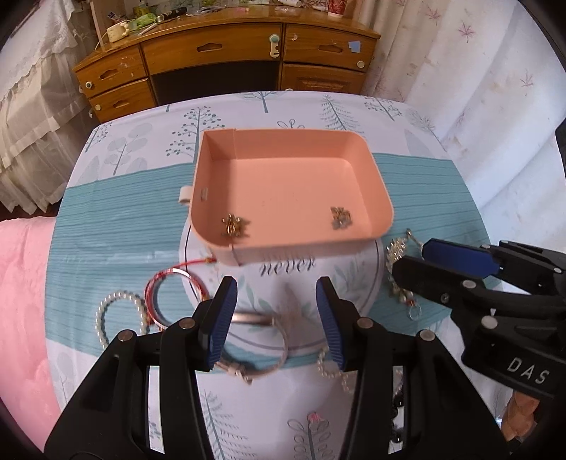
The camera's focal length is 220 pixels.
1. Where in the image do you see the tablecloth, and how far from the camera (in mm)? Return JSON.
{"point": [117, 226], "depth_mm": 202}
